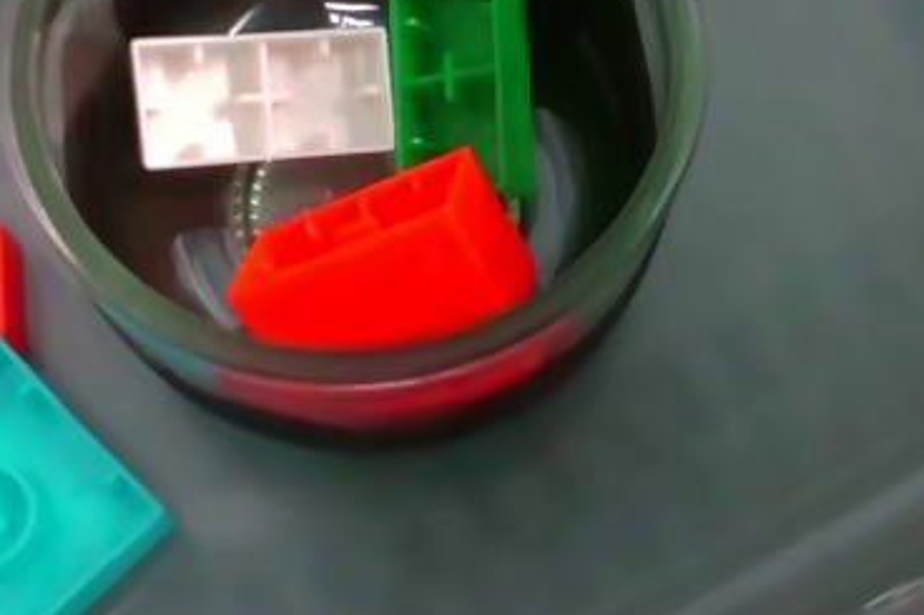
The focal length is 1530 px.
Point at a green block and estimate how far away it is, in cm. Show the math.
Position in the image: (460, 51)
Edge pixels: (392, 80), (528, 71)
Size in the image = √((528 - 392)² + (80 - 71)²) = 136 px
Physical size ≈ 1.7 cm
Distance from the camera = focal length · physical size / size in the image = 1530 · 1.7 / 136 = 19.1 cm
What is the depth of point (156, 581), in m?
0.190
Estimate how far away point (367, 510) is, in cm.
19.3
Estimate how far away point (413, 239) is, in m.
0.178
